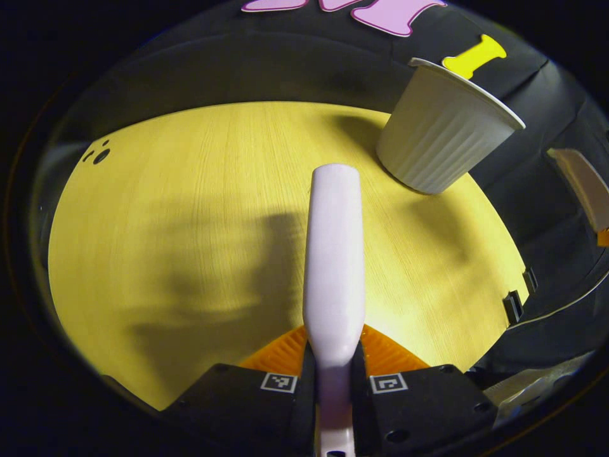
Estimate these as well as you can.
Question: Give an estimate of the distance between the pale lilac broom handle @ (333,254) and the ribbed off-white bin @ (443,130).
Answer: approx. 0.260 m

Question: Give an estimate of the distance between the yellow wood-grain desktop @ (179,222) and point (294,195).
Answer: approx. 0.162 m

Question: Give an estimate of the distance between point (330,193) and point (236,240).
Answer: approx. 0.143 m

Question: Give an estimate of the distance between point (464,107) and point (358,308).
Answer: approx. 0.292 m

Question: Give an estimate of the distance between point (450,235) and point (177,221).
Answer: approx. 0.434 m

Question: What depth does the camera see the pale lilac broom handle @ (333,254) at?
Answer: approx. 0.122 m

